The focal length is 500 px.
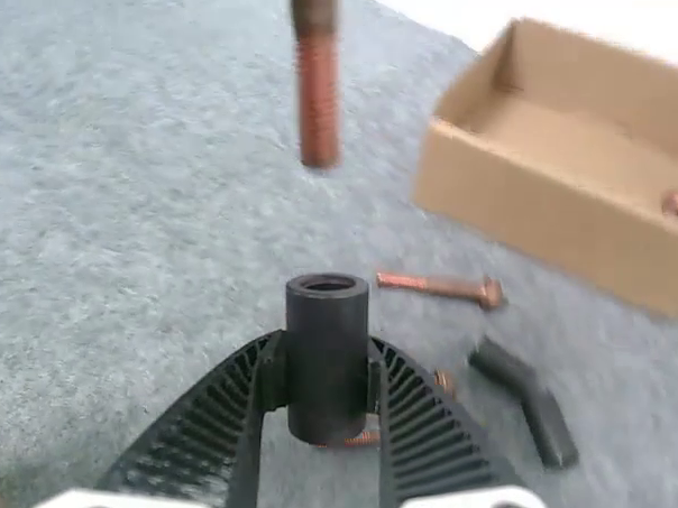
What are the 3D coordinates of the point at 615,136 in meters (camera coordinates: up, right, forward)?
(0.101, 0.236, 0.427)

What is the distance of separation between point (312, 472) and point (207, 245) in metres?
0.15

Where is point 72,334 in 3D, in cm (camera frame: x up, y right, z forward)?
(-4.4, -14.3, 27.8)

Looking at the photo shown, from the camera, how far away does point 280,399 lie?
0.399ft

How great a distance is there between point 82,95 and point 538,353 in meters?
0.38

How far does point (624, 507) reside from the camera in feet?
0.79

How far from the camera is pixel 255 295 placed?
30.2cm

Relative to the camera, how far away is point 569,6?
16.91 inches

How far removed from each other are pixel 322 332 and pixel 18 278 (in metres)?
0.26

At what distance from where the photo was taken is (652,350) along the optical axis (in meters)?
0.30

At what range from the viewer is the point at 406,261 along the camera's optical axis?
1.074ft

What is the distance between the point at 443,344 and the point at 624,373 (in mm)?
105

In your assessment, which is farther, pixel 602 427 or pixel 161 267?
pixel 161 267

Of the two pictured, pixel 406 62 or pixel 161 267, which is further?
pixel 406 62

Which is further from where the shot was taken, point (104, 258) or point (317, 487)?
point (104, 258)

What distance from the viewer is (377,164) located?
15.14 inches

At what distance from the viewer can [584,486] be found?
0.25 m

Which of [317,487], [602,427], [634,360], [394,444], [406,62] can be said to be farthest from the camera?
[406,62]

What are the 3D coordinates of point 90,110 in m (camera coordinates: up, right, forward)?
(0.110, -0.190, 0.397)

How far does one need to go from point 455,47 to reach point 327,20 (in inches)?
17.84

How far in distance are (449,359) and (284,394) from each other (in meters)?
0.18

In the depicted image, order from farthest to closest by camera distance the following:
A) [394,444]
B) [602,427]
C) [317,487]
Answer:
[602,427] > [317,487] > [394,444]

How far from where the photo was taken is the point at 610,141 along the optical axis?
42.2 centimetres
